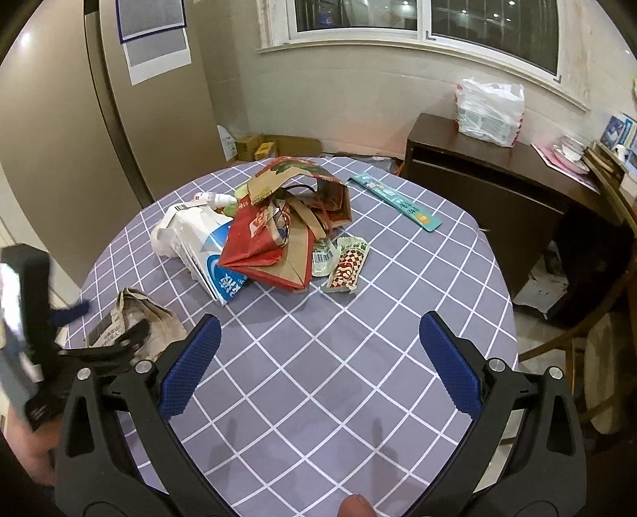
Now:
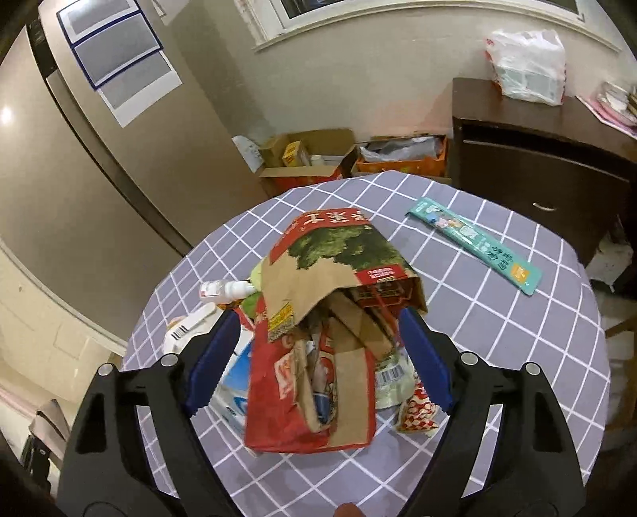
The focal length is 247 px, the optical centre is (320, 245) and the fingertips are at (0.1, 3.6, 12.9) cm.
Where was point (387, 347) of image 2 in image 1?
[323, 234]
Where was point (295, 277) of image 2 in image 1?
[274, 177]
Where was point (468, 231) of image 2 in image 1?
[389, 191]
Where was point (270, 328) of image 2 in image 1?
[252, 201]
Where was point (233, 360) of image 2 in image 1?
[216, 228]
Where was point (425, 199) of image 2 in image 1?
[364, 173]
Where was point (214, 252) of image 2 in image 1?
[200, 188]
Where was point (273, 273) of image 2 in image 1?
[257, 180]
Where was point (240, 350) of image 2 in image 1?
[222, 223]
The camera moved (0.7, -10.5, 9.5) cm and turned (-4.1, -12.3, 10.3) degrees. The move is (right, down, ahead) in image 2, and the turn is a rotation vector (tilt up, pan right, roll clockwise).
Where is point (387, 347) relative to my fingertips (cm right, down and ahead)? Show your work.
In image 1: (323, 234)
Lens distortion: small
With the camera's turn undone = (323, 234) rotated by (4.1, 12.3, -10.3) degrees = (373, 210)
Disparity in y = 210 - 347 = -137 px
Pixels from centre = 210 - 245 = -35 px
Depth = (focal length * move down - pixels from centre * move ahead) / disparity = (247 * (-10.5) - (-35) * 9.5) / (-137) = (-2593.5 - (-332.5)) / (-137) = -2261 / (-137) = 16.5 cm
Right of the camera ~ 4.9 cm
Down from the camera ~ 7.5 cm
Offset = (right, down, depth) - fingertips = (4.9, 7.5, 16.5) - (0.1, 3.6, 12.9) = (4.8, 3.9, 3.6) cm
Is that point where the fingertips would close? no
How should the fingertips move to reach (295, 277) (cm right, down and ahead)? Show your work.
In image 1: (274, 177)
Lens distortion: small
With the camera's turn undone = (274, 177) rotated by (4.1, 12.3, -10.3) degrees = (314, 164)
Disparity in y = 164 - 277 = -113 px
Pixels from centre = 164 - 245 = -81 px
Depth = (focal length * move down - pixels from centre * move ahead) / disparity = (247 * (-10.5) - (-81) * 9.5) / (-113) = (-2593.5 - (-769.5)) / (-113) = -1824 / (-113) = 16.1 cm
Right of the camera = (x - centre x) * depth / focal length = (295 - 320) * 16.1 / 247 = -1.6 cm
Down from the camera = (y - centre y) * depth / focal length = (277 - 245) * 16.1 / 247 = 2.1 cm
Offset = (right, down, depth) - fingertips = (-1.6, 2.1, 16.1) - (0.1, 3.6, 12.9) = (-1.7, -1.5, 3.2) cm
Is that point where the fingertips would close? no
